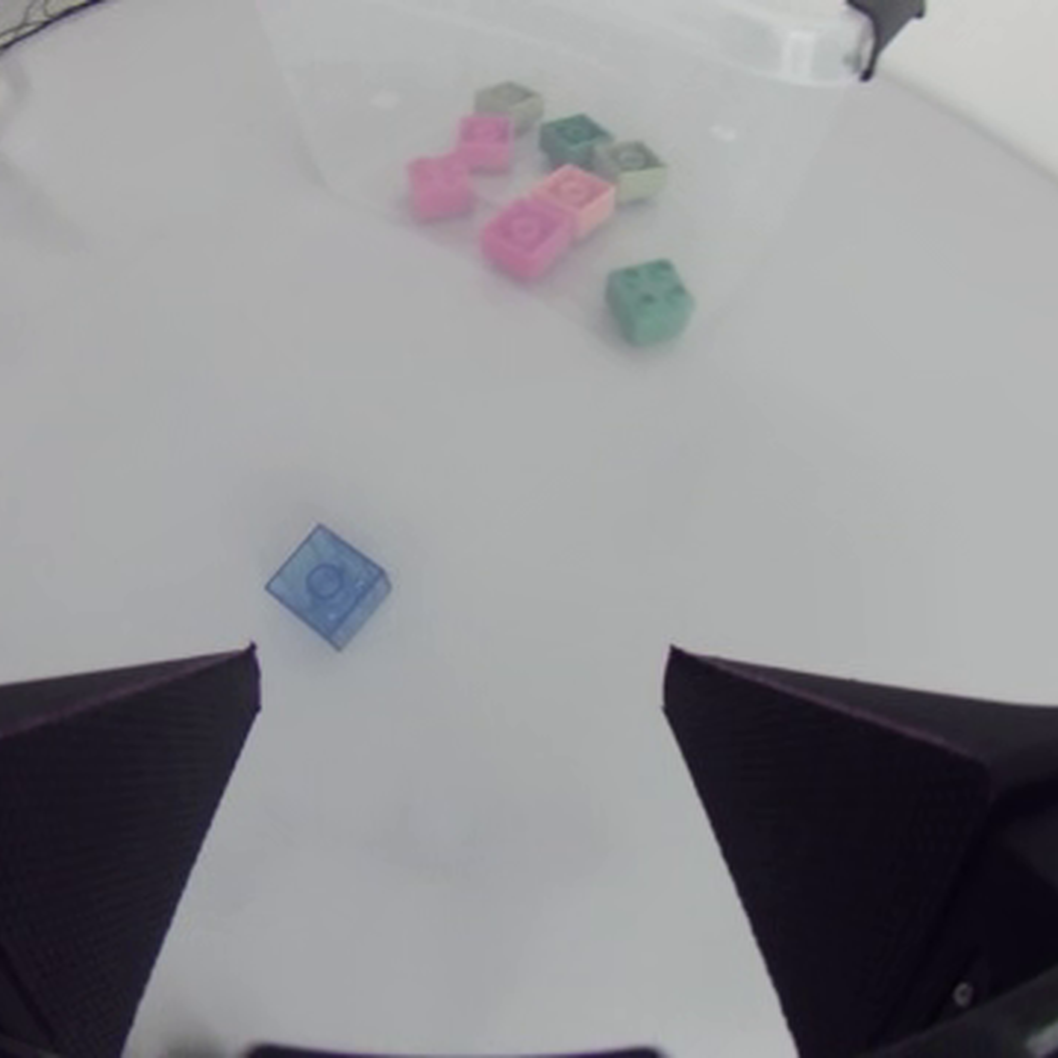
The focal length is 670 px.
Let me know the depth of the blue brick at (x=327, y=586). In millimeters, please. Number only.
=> 228
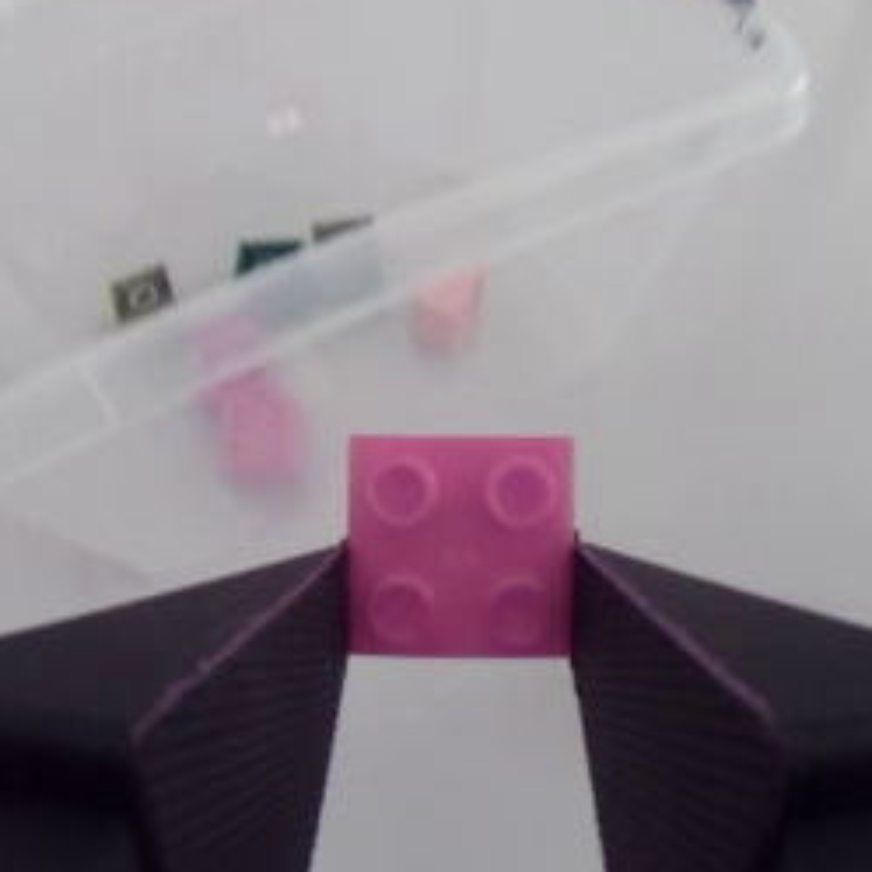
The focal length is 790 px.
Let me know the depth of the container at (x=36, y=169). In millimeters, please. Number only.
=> 283
